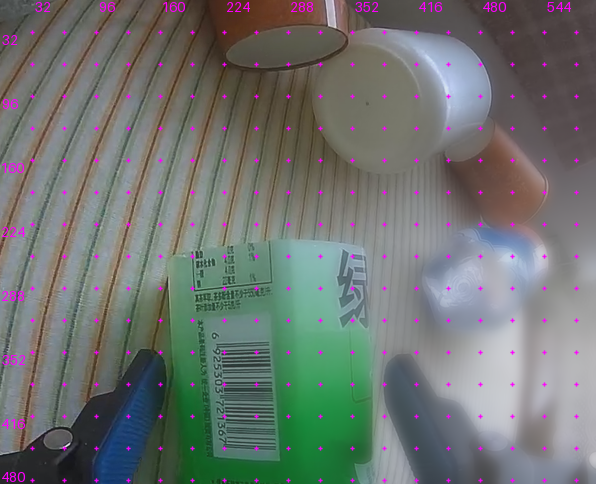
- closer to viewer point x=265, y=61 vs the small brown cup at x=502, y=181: point x=265, y=61
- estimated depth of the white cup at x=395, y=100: 0.165 m
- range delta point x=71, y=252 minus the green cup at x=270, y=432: 0.021 m
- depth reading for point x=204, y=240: 0.142 m
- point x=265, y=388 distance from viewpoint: 0.089 m
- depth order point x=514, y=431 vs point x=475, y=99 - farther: point x=514, y=431
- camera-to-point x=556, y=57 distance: 0.305 m
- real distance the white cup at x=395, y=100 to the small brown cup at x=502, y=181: 0.170 m
